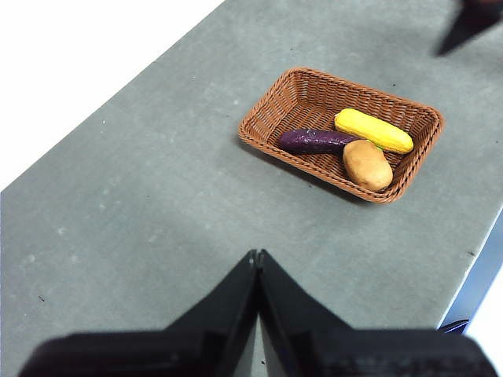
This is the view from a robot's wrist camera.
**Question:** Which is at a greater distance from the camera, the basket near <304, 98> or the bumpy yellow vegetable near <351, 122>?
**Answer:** basket

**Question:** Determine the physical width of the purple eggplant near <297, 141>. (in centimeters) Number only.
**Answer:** 3.9

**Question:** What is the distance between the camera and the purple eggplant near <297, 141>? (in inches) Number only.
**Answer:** 23.3

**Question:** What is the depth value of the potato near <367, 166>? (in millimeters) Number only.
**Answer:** 531

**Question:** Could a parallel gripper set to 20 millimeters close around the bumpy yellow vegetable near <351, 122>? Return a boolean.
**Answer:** False

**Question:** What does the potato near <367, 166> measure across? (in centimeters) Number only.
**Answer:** 6.1

